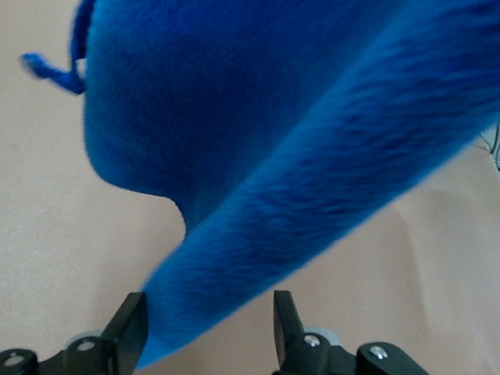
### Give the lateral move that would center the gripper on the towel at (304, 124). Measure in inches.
Right: 1.2in.

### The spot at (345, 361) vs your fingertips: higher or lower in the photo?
Lower.

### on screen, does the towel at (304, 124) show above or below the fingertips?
Above.

